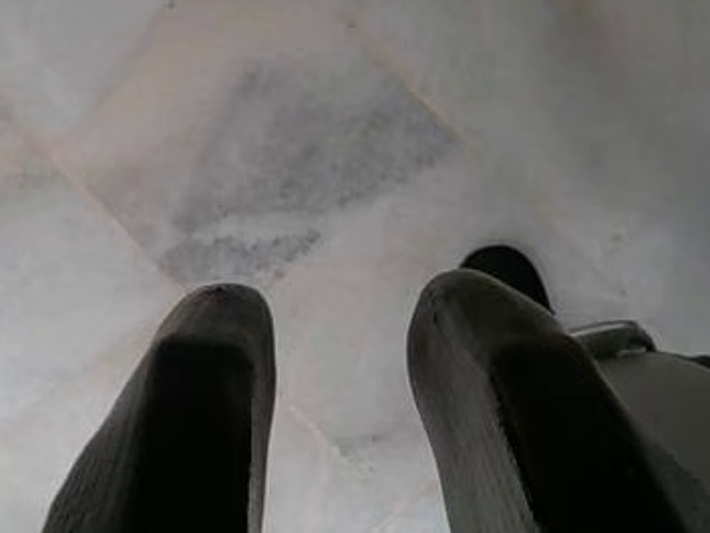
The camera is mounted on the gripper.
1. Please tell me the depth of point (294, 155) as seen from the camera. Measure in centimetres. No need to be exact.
Looks like 67 cm.
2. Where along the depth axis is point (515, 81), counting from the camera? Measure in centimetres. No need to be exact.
The depth is 65 cm.
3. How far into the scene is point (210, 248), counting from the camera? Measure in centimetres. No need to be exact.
Depth: 68 cm.
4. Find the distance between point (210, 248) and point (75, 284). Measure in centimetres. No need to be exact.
13 cm or so.
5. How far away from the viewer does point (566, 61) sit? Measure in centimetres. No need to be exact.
The depth is 65 cm.
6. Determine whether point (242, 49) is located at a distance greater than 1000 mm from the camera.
no
